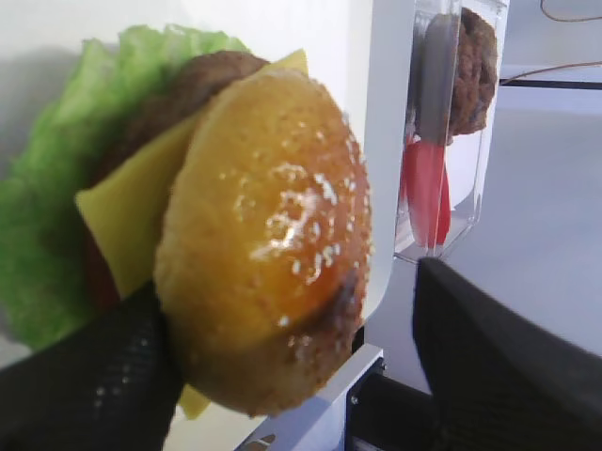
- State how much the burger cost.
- I can't tell the burger's price from the photo.
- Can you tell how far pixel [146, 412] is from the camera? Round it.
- about 9 centimeters
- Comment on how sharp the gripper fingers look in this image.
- The dark fingers at the bottom look blurry and out of focus.
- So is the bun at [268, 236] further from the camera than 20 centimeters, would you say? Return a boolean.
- false
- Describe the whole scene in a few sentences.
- A burger with a shiny, seeded bun, yellow cheese, a brown patty and green lettuce sits on a white surface, with dark, blurry gripper fingers at the bottom of the view. To the upper right, a clear-sided container holds a brown, lumpy patty-like item and something red. A pale grey surface lies beyond it.
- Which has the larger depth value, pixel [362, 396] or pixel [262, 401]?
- pixel [362, 396]
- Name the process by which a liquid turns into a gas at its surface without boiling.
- Evaporation
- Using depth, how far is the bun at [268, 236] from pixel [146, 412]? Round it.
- about 4 centimeters
